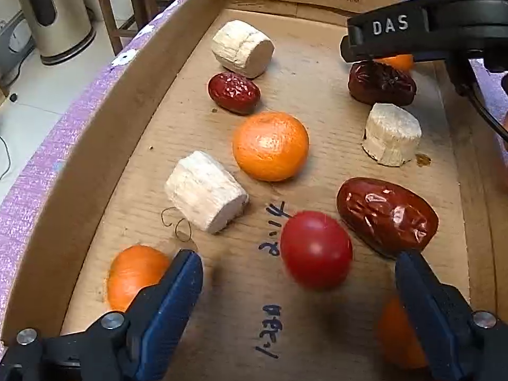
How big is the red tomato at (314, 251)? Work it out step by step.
Actual span ≈ 3.1 cm
Endpoints: (305, 287), (325, 214)
Span in pixels = √((325 - 305)² + (287 - 214)²) = 76 px
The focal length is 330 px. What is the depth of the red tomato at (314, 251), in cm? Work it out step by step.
Distance from the camera = focal length · actual span / span in pixels = 330 · 3.1 / 76 = 13.5 cm
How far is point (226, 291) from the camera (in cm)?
13.2
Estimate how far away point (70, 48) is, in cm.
142.0
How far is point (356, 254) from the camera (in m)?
0.148
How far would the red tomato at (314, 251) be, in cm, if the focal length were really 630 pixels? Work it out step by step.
Distance from the camera = focal length · actual span / span in pixels = 630 · 3.1 / 76 = 25.7 cm
